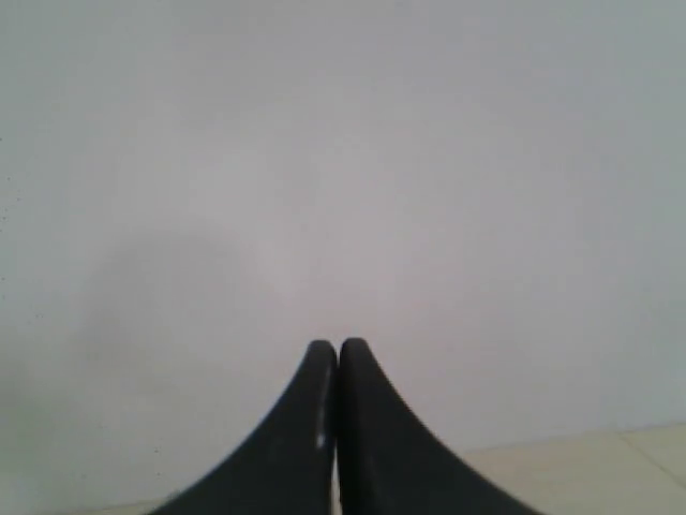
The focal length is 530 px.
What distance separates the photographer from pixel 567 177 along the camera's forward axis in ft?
2.100

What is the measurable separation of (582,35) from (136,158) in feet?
1.766

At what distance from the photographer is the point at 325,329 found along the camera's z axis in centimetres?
67.7

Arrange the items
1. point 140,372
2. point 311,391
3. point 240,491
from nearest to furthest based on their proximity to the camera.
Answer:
point 240,491 → point 311,391 → point 140,372

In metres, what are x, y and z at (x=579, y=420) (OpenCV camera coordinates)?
(0.311, 0.244, 0.697)

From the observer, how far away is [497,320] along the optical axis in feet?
2.216

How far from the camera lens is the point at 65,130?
61.6 cm

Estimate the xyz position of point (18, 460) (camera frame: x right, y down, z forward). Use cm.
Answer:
(-41.7, 29.3, 68.7)

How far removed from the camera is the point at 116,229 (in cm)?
64.0

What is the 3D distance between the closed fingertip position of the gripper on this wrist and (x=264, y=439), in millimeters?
45

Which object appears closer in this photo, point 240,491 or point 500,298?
point 240,491

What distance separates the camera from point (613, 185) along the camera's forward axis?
642 mm

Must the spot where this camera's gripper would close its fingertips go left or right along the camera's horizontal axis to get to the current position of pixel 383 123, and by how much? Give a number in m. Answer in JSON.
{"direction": "right", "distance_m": 0.050}

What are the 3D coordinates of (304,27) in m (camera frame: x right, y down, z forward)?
(-0.042, -0.236, 0.609)

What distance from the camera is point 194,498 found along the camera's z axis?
0.061 metres

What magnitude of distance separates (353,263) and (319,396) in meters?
0.569

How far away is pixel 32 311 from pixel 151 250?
0.563 feet

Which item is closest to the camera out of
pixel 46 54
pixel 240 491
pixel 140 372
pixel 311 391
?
pixel 240 491

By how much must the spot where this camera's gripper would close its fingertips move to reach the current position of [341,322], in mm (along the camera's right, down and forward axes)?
(0, 82, 555)

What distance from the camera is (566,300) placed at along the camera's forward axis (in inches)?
26.40

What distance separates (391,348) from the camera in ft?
2.234

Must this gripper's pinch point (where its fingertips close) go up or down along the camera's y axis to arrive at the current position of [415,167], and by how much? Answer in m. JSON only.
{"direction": "up", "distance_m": 0.111}

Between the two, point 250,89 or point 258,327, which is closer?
point 250,89

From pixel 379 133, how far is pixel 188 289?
307 mm

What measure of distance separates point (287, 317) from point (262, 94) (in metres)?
0.275

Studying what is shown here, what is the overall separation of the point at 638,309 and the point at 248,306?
0.493 m
